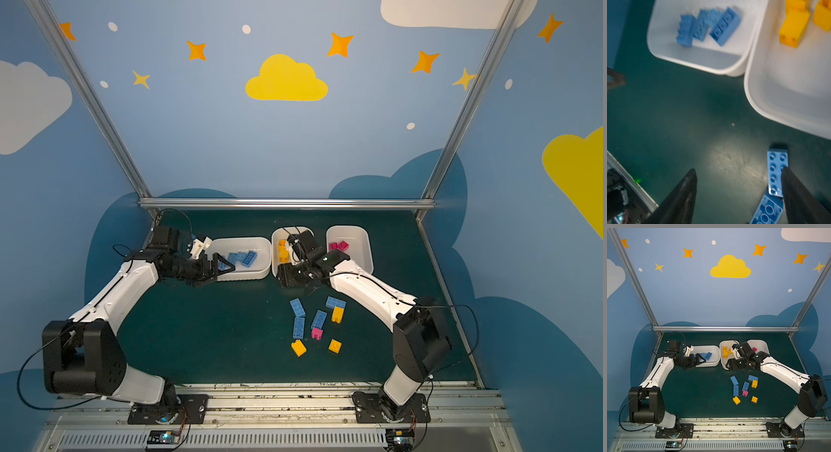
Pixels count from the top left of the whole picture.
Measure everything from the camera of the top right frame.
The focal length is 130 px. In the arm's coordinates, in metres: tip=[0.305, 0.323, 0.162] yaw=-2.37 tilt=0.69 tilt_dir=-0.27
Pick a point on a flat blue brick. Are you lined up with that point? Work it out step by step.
Flat blue brick: at (776, 167)
Where the gripper would land if it went straight down: (765, 142)
Gap right in the image ≈ 0.020 m
Gap up in the image ≈ -0.032 m
Image right, in the arm's axes = (cos(yaw), sin(yaw)) = (cos(-2.37), sin(-2.37)) = (-0.717, -0.697)
Image up, in the arm's axes = (-sin(yaw), cos(yaw)) = (0.697, -0.717)
Move = gap right * image right + gap up * image up = 0.020 * (-0.717, -0.697) + (-0.032) * (0.697, -0.717) = (-0.037, 0.009) m
New position = tip + move = (0.305, 0.323) + (-0.037, 0.009) = (0.268, 0.332) m
Length of the move = sqrt((-0.037)^2 + 0.009^2) = 0.038 m
Lined up (within 0.02 m)? 0.038 >= 0.02, so no
